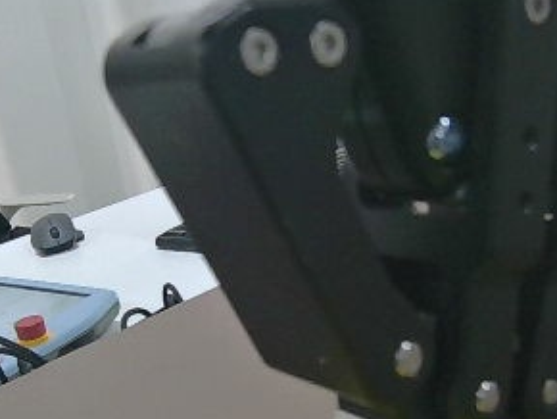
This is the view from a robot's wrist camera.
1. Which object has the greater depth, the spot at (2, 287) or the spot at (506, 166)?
The spot at (2, 287) is farther.
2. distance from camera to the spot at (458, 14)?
I'd estimate 0.127 m.
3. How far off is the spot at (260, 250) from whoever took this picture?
The camera is 0.121 m from the spot at (260, 250).
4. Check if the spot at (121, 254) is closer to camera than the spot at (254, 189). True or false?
false
